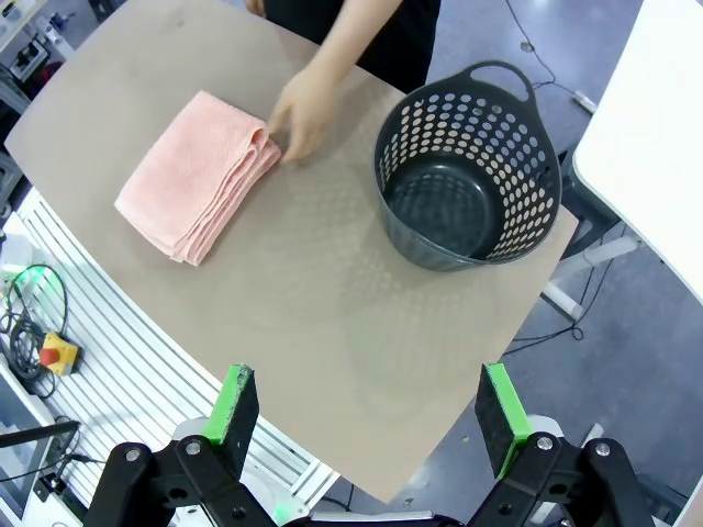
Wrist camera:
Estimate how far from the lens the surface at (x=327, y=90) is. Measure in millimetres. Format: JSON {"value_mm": 554}
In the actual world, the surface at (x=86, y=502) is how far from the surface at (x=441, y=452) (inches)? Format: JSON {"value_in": 50.7}
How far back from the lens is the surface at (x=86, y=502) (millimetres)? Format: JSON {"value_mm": 680}
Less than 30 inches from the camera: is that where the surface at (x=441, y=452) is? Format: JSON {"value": false}
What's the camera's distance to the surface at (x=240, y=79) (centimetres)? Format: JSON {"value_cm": 69.8}
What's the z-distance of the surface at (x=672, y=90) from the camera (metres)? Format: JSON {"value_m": 0.705}
